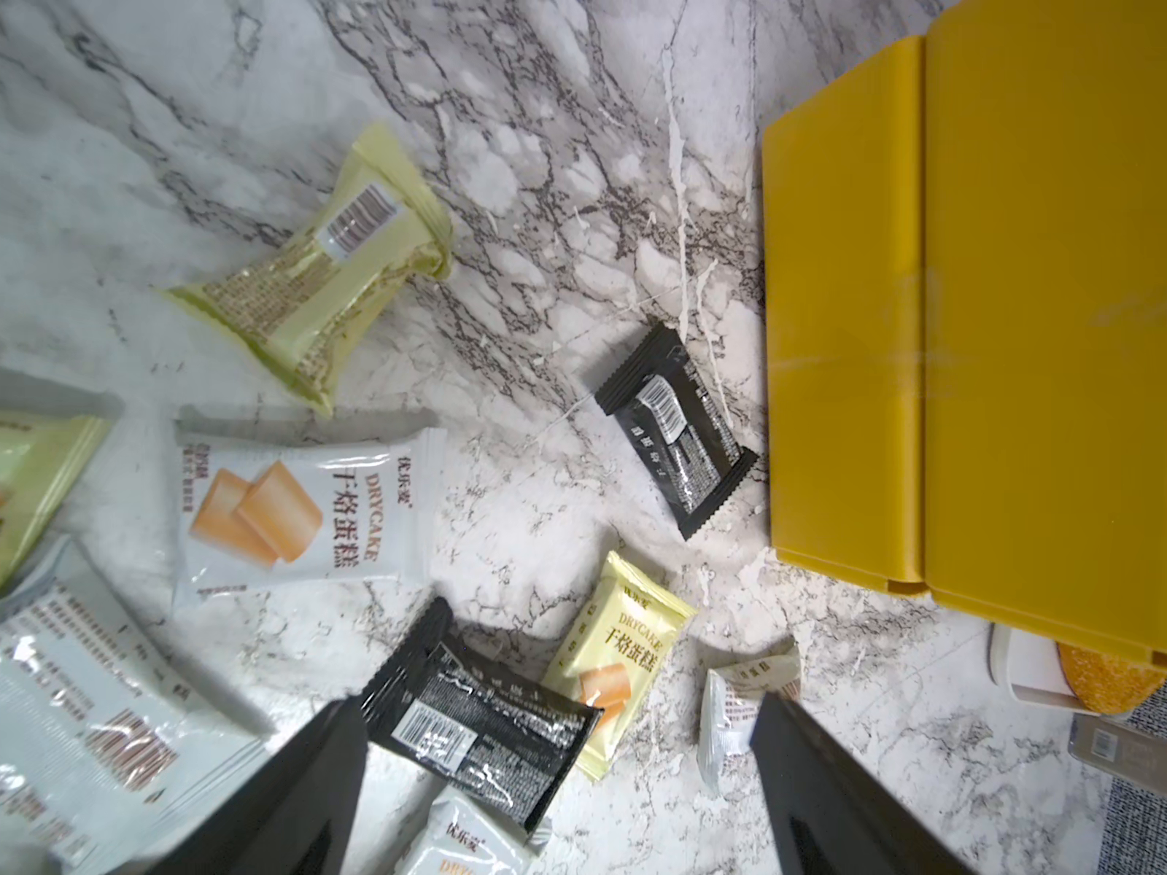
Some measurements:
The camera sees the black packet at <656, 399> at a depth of 20.1 cm.
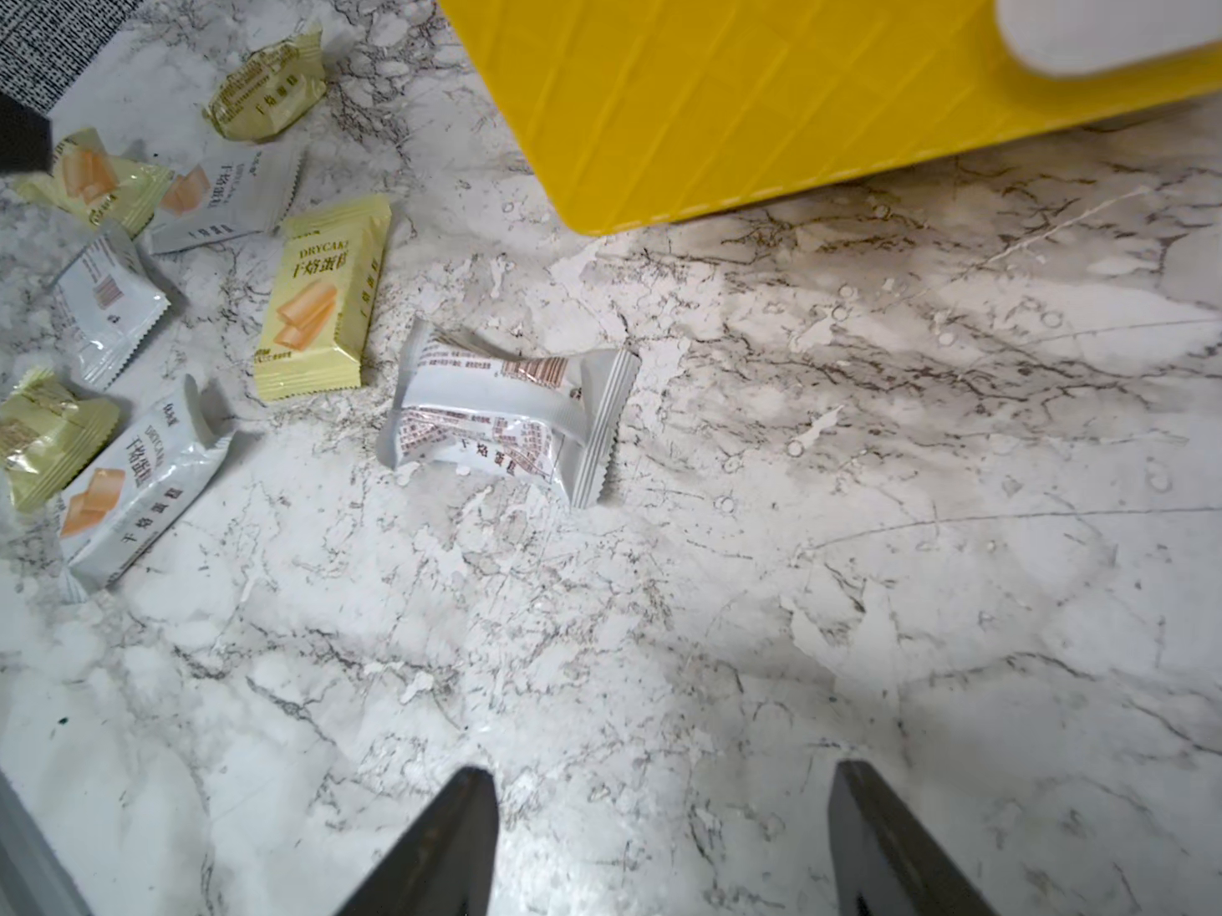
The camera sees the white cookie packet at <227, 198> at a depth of 29.3 cm.
